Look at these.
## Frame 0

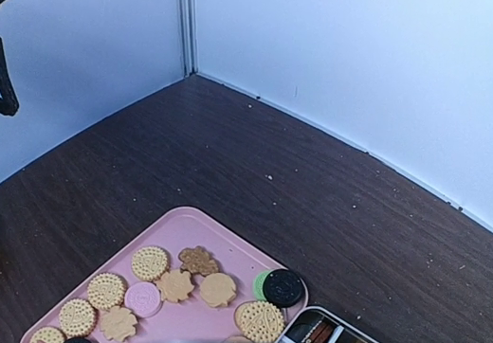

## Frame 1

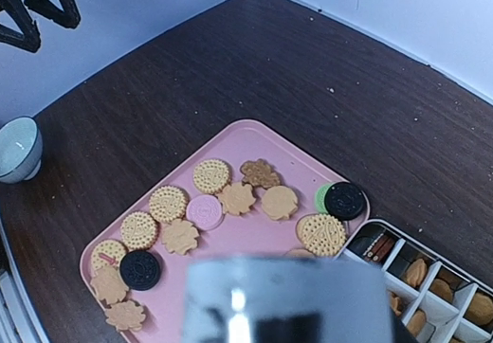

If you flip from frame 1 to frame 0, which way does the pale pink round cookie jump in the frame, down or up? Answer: down
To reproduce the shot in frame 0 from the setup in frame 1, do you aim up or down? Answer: up
